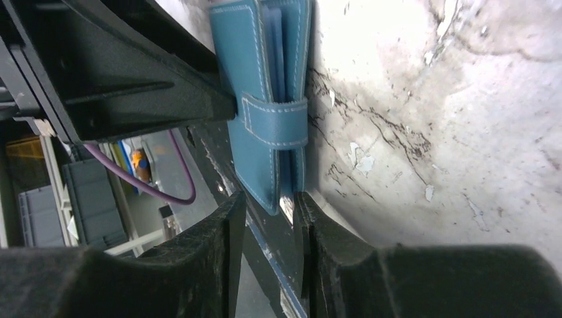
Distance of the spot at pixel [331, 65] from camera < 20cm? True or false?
True
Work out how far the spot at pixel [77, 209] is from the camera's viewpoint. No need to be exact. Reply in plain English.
Somewhere near 171cm.
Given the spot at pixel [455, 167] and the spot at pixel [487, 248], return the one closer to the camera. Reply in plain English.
Pretty sure it's the spot at pixel [487, 248].
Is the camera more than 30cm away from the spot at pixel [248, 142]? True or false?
False
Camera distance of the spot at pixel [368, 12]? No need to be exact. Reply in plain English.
Estimated at 10cm.
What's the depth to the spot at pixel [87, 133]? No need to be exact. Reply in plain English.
15cm from the camera.
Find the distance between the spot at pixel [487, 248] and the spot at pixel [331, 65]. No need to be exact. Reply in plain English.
I'd say 10cm.
